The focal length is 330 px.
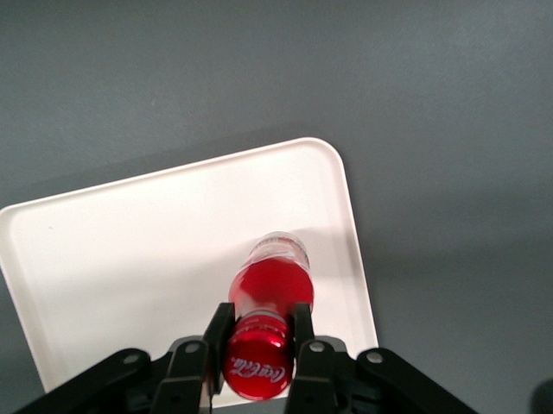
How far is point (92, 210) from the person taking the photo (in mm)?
350

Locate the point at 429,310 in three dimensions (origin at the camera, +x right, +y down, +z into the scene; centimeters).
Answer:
(15.7, 10.9, 34.9)

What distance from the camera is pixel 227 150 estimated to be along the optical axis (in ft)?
1.10

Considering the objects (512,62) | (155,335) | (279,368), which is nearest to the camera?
(279,368)

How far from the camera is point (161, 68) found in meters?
0.33

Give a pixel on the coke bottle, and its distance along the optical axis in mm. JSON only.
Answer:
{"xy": [270, 289], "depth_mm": 170}

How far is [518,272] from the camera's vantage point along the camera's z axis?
33.8 cm

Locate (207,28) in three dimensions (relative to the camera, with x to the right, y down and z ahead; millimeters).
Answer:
(-70, -173, 317)

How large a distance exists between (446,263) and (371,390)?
28.7cm

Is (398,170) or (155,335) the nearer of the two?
(398,170)

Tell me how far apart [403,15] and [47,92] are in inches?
14.11

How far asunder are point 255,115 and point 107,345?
0.30 metres

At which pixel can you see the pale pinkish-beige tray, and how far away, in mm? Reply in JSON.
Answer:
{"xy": [130, 259], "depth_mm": 356}

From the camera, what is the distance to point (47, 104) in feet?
1.11

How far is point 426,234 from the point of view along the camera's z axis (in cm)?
33.7

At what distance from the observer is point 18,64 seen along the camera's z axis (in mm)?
332

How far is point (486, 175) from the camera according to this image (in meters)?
0.33

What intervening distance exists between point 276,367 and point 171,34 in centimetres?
31.8

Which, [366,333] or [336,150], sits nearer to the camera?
[336,150]
